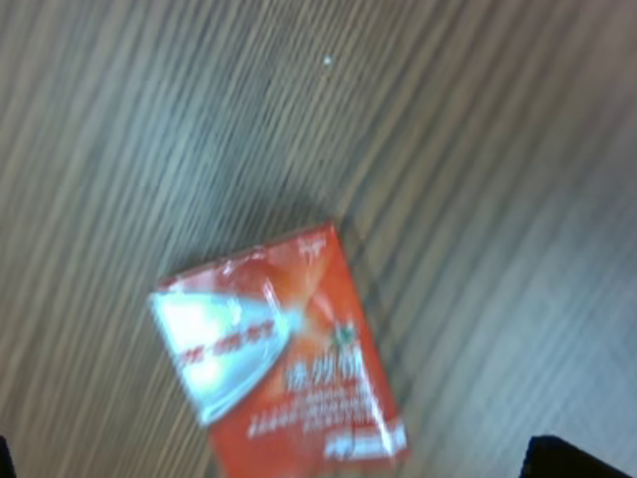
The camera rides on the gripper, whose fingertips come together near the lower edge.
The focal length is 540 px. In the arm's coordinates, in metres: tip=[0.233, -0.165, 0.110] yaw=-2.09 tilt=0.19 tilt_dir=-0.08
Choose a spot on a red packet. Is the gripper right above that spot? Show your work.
Red packet: pixel (260, 318)
Spot straight below the gripper: (282, 305)
Gap right in the image ≈ -0.006 m
Gap up in the image ≈ -0.005 m
Image right, in the arm's axes = (cos(yaw), sin(yaw)) = (cos(-2.09), sin(-2.09)) = (-0.496, -0.868)
Image up, in the arm's axes = (-sin(yaw), cos(yaw)) = (0.868, -0.496)
Move = gap right × image right + gap up × image up = -0.006 × (-0.496, -0.868) + (-0.005) × (0.868, -0.496) = (-0.001, 0.008) m
Target = tip + move = (0.233, -0.165) + (-0.001, 0.008) = (0.232, -0.157) m
Distance to move = √((-0.001)² + 0.008²) = 0.008 m
Lined up (within 0.02 m)? 0.008 < 0.02, so yes
